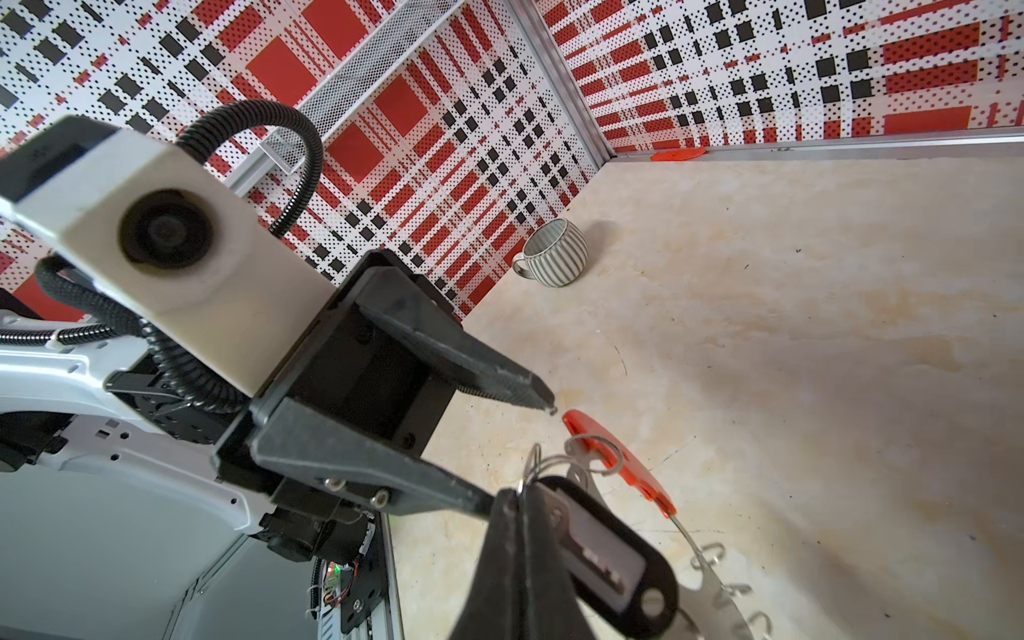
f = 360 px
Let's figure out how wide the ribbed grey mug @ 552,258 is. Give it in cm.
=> About 10.9 cm
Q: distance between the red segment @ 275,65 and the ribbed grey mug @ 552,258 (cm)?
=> About 52.2 cm
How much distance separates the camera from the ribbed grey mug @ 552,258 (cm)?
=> About 55.1 cm
